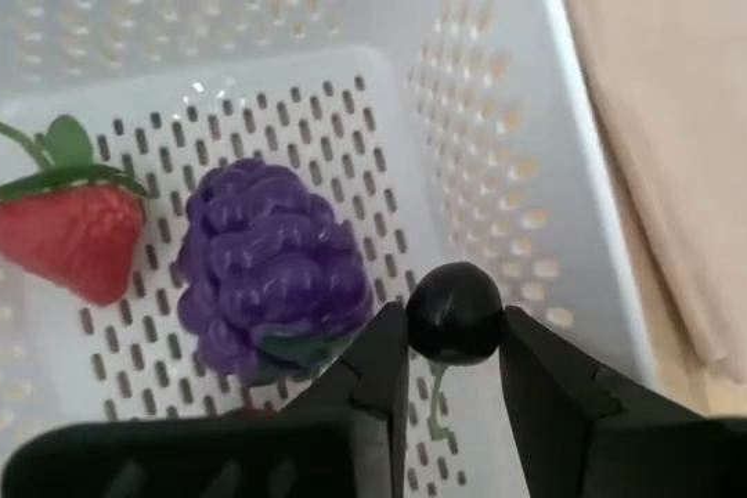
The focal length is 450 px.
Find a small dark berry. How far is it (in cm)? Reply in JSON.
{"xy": [453, 314], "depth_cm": 8.6}
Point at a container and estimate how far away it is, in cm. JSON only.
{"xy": [502, 125], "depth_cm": 9.7}
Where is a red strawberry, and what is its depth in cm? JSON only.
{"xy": [68, 235], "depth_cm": 10.6}
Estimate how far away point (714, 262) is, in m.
0.155
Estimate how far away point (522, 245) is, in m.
0.102
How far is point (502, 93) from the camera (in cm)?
9.4
